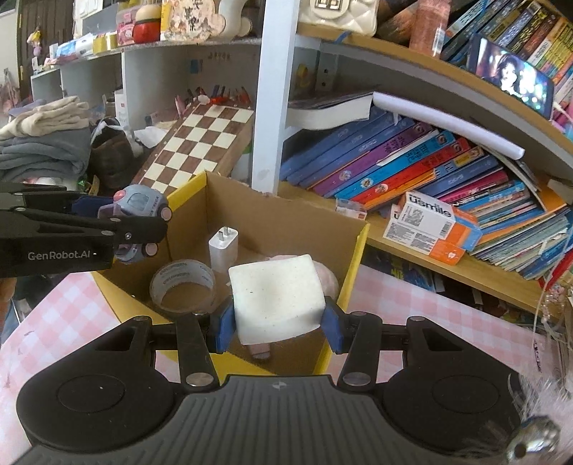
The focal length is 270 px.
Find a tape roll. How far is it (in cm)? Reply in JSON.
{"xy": [179, 272], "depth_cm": 33.7}
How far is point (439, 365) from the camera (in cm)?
5.5
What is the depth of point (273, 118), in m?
0.347
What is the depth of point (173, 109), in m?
0.643
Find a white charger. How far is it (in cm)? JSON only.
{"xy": [224, 244], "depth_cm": 35.4}
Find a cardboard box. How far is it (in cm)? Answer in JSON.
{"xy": [398, 231], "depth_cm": 40.0}
